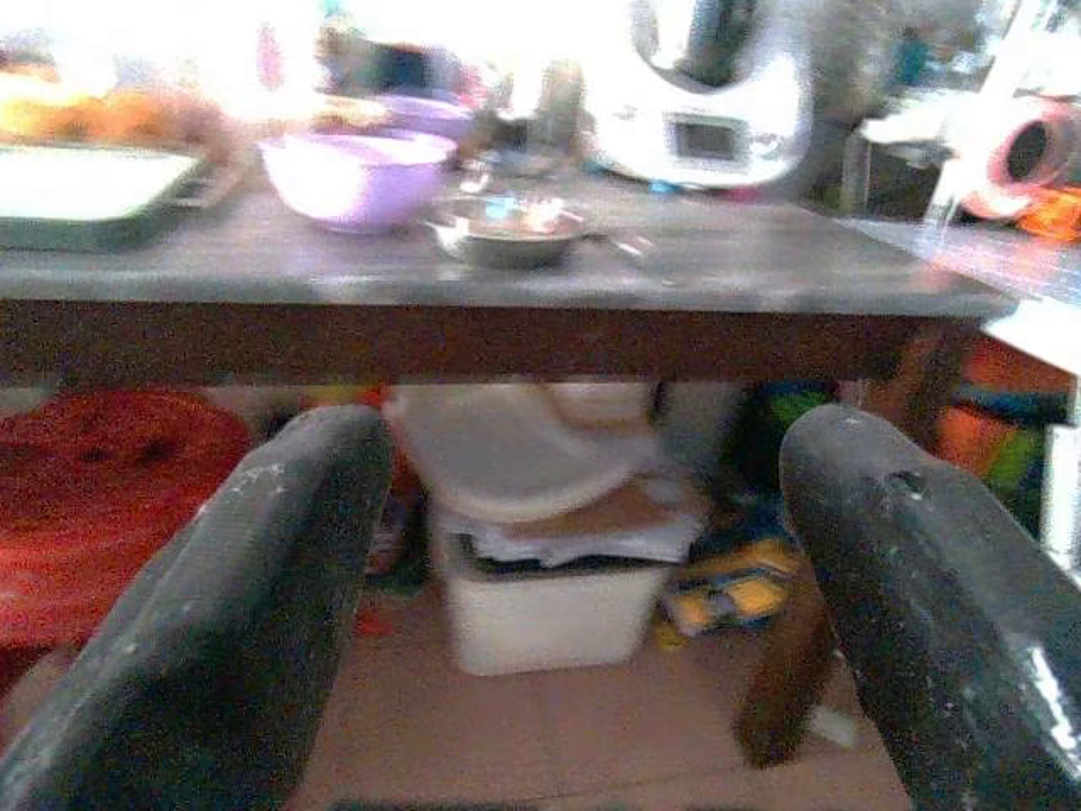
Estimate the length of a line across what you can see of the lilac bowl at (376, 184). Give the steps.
Physical span: about 13.3 cm
Endpoints: (271, 180), (440, 187)
Span in pixels = sqrt((440 - 271)^2 + (187 - 180)^2) = 169 px
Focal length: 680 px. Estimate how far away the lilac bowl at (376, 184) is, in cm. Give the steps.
Depth = focal length * physical span / span in pixels = 680 * 13.3 / 169 = 53.5 cm
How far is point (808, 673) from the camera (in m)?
0.86
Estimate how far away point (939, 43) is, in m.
1.02
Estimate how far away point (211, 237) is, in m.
0.53
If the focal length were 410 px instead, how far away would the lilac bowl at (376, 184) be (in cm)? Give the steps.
Depth = focal length * physical span / span in pixels = 410 * 13.3 / 169 = 32.3 cm
